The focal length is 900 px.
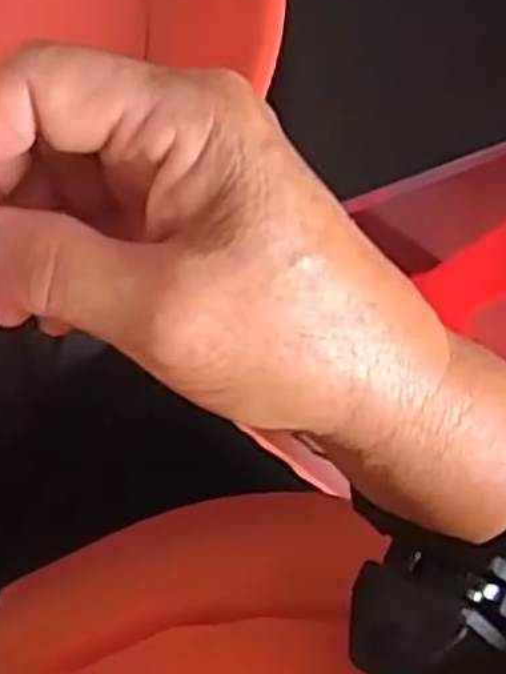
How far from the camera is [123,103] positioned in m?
0.198

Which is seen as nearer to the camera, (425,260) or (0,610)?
(0,610)

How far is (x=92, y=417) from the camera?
0.405 m

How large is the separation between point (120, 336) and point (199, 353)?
1.8 cm

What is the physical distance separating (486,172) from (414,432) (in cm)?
83.1

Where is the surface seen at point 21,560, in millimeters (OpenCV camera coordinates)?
(-104, 101, 391)

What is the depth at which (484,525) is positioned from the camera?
24.3cm

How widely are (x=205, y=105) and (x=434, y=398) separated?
0.288 feet

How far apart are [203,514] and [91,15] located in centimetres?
20.5

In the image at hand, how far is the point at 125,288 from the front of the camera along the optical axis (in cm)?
19.5

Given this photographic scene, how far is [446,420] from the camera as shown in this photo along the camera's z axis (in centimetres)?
22.5

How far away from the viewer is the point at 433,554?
0.250m

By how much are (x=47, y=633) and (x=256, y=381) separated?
180 millimetres

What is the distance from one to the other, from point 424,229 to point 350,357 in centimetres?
85.8

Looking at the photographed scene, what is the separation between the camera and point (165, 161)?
0.656 ft

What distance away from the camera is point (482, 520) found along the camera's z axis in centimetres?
24.2

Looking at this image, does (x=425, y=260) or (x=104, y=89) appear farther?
(x=425, y=260)

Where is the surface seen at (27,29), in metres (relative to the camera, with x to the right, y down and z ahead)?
(-0.079, -0.106, 0.318)

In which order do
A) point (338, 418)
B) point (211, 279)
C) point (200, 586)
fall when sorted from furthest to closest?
1. point (200, 586)
2. point (338, 418)
3. point (211, 279)

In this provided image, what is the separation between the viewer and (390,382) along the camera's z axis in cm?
21.5

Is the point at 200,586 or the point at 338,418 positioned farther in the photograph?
the point at 200,586

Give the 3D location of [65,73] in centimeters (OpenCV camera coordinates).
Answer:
(-4.0, -5.6, 19.6)

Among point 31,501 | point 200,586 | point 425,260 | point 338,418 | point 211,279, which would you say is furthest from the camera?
point 425,260
